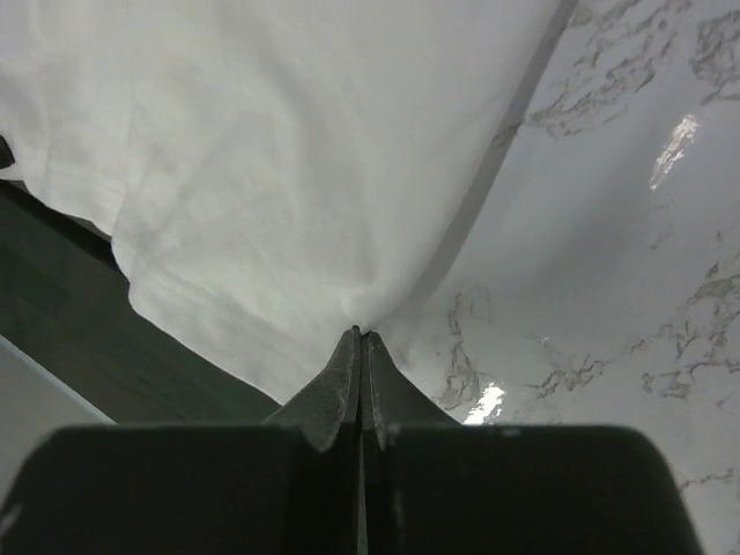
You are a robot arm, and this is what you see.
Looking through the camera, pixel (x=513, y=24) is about 10.9 cm away.
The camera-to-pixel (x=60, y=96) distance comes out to 18.0 cm.
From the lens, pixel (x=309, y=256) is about 15.1 cm away.
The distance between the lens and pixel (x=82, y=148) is 18.5 cm.
